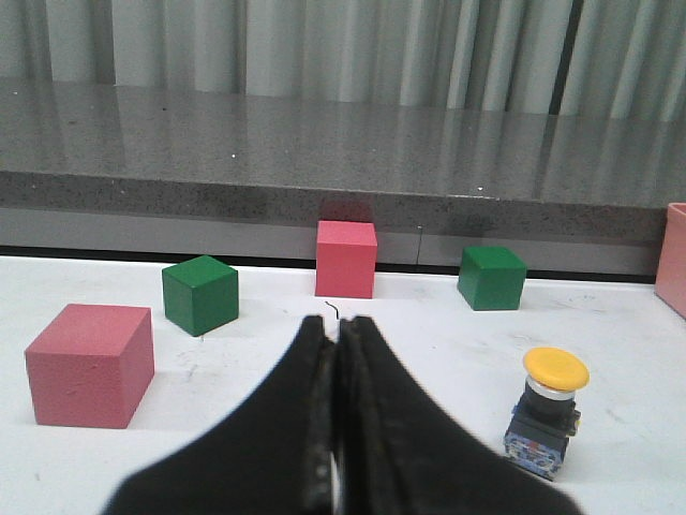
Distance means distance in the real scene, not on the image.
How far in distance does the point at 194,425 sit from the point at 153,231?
27.8 centimetres

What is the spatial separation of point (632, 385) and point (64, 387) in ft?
1.40

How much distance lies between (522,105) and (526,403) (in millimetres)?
980

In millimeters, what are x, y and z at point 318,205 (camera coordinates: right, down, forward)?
(-27, -30, 565)

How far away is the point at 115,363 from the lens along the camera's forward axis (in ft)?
1.09

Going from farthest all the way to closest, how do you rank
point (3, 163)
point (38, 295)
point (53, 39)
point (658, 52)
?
point (658, 52) > point (53, 39) > point (3, 163) > point (38, 295)

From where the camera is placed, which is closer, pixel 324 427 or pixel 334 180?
pixel 324 427

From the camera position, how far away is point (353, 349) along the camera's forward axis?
0.347 feet

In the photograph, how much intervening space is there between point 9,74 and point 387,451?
4.310 ft

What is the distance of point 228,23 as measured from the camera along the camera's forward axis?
42.99 inches

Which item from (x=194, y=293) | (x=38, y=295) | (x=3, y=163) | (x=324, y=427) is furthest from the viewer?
(x=3, y=163)

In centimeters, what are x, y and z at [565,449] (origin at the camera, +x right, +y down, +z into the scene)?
(14.0, 13.6, 33.6)

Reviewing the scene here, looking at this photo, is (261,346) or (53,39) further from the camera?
(53,39)

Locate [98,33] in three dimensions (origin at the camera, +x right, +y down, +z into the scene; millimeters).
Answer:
(-519, -422, 1120)

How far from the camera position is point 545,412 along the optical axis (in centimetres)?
32.6

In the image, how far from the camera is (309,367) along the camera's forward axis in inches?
3.71

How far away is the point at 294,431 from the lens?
0.233ft

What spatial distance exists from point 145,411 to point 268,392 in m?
0.33

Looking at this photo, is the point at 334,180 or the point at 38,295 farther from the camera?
the point at 334,180

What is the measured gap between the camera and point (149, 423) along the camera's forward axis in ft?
1.18

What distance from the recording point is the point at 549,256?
23.81 inches

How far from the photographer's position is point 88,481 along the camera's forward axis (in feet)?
1.02

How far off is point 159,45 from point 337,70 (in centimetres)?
37.8
